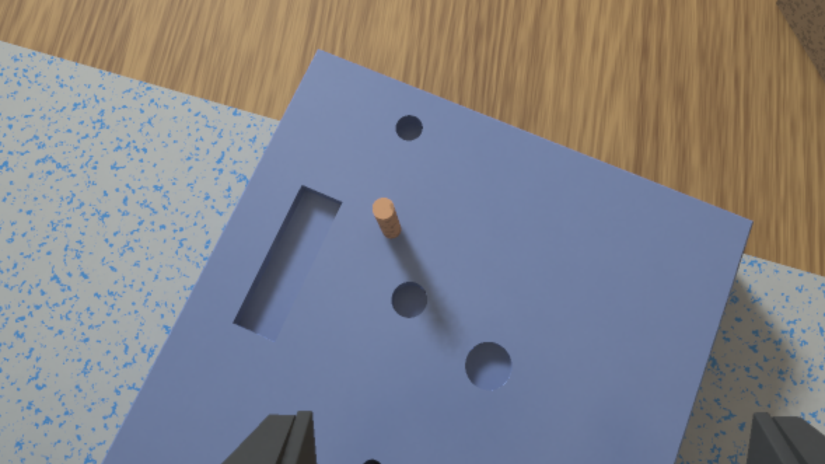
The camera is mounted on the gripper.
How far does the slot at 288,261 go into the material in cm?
0.5
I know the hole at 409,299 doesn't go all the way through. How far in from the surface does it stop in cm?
0.6
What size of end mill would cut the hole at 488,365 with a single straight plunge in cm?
1.1
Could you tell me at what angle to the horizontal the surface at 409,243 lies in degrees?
0
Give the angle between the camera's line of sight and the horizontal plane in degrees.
78
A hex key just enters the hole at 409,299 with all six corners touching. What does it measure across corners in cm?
0.8
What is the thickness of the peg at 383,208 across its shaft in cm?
0.5
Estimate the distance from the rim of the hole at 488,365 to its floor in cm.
0.4
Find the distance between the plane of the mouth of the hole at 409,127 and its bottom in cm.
0.6
